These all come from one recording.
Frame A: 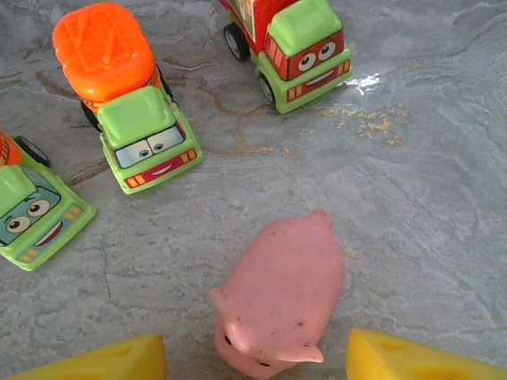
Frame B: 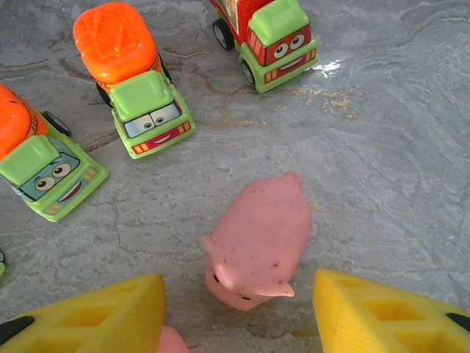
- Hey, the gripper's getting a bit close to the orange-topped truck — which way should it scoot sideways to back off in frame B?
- right
